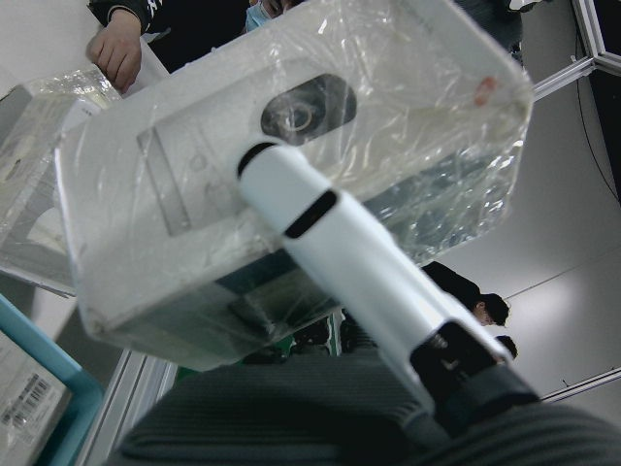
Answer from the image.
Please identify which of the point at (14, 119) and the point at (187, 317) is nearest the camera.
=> the point at (187, 317)
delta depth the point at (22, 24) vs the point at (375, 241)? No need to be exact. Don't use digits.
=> five hundred fifty-eight millimetres
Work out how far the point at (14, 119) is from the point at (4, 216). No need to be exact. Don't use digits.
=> one hundred sixty-two millimetres
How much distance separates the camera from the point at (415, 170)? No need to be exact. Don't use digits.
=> ninety-six millimetres
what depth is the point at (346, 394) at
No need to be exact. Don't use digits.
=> eighty-six millimetres
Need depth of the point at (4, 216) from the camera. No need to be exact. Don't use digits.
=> three hundred forty-seven millimetres
